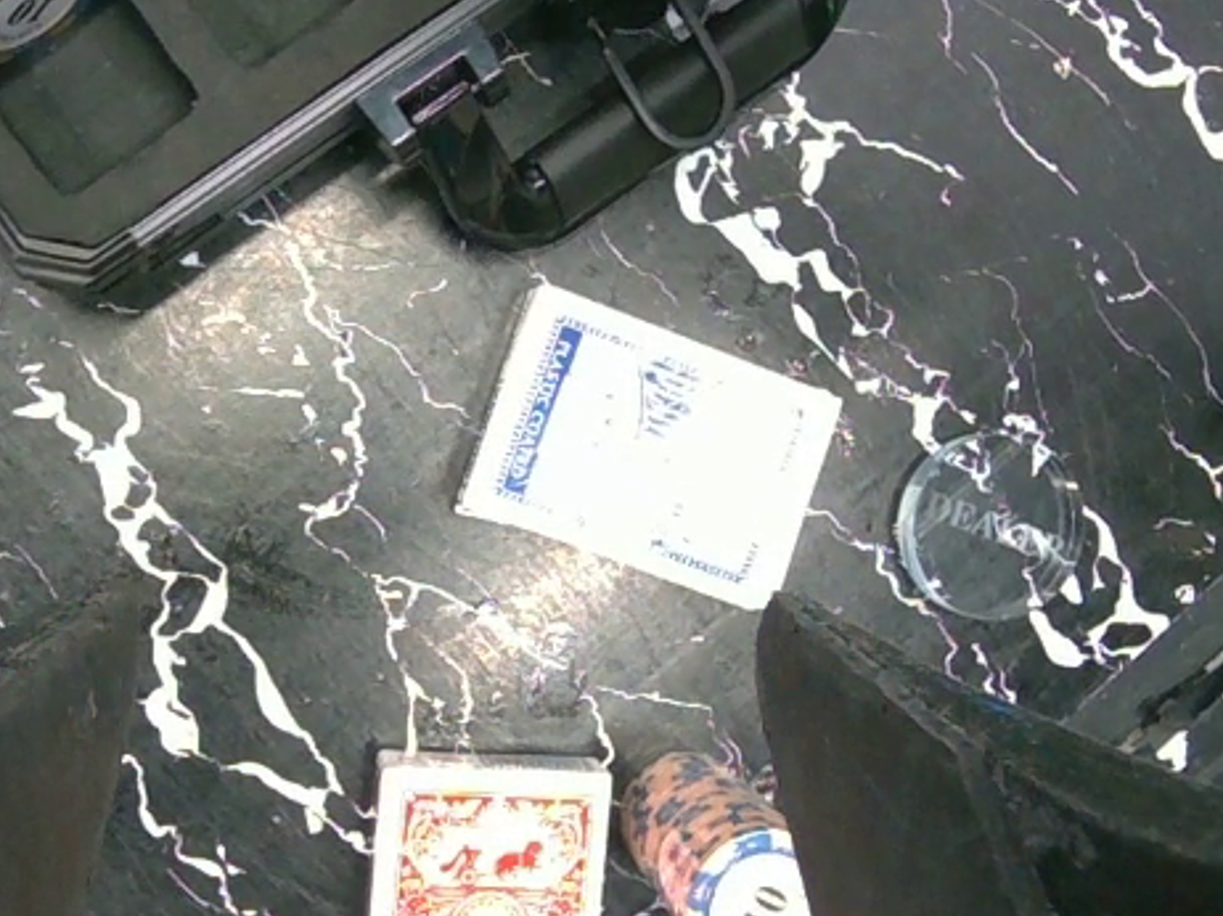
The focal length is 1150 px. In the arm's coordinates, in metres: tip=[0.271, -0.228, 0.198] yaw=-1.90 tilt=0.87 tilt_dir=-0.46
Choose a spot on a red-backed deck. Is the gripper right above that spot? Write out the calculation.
Red-backed deck: at (483, 914)
Where the gripper would land: (354, 522)
Error right in the picture ≈ 0.035 m
Error up in the picture ≈ -0.109 m
Picture right, in the arm's axes = (cos(yaw), sin(yaw)) = (cos(-1.90), sin(-1.90)) = (-0.323, -0.946)
Picture up, in the arm's axes = (-sin(yaw), cos(yaw)) = (0.946, -0.323)
Move = error right × picture right + error up × picture up = 0.035 × (-0.323, -0.946) + (-0.109) × (0.946, -0.323) = (-0.114, 0.002) m
Target = tip + move = (0.271, -0.228) + (-0.114, 0.002) = (0.157, -0.226) m
Distance to move = √((-0.114)² + 0.002²) = 0.114 m
Lined up (within 0.02 m)? 0.114 ≥ 0.02, so no
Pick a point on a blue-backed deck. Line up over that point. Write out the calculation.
Blue-backed deck: at (649, 443)
Where the gripper would land: (354, 522)
Error right in the picture ≈ 0.081 m
Error up in the picture ≈ 0.023 m
Picture right, in the arm's axes = (cos(yaw), sin(yaw)) = (cos(-1.90), sin(-1.90)) = (-0.323, -0.946)
Picture up, in the arm's axes = (-sin(yaw), cos(yaw)) = (0.946, -0.323)
Move = error right × picture right + error up × picture up = 0.081 × (-0.323, -0.946) + 0.023 × (0.946, -0.323) = (-0.004, -0.084) m
Target = tip + move = (0.271, -0.228) + (-0.004, -0.084) = (0.267, -0.312) m
Distance to move = √((-0.004)² + (-0.084)²) = 0.084 m
Already lined up (within 0.02 m)? 0.084 ≥ 0.02, so no
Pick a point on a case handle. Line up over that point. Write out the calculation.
Case handle: at (655, 80)
Where the gripper would land: (354, 522)
Error right in the picture ≈ 0.079 m
Error up in the picture ≈ 0.121 m
Picture right, in the arm's axes = (cos(yaw), sin(yaw)) = (cos(-1.90), sin(-1.90)) = (-0.323, -0.946)
Picture up, in the arm's axes = (-sin(yaw), cos(yaw)) = (0.946, -0.323)
Move = error right × picture right + error up × picture up = 0.079 × (-0.323, -0.946) + 0.121 × (0.946, -0.323) = (0.089, -0.114) m
Target = tip + move = (0.271, -0.228) + (0.089, -0.114) = (0.360, -0.342) m
Distance to move = √(0.089² + (-0.114)²) = 0.145 m
Already lined up (within 0.02 m)? 0.145 ≥ 0.02, so no
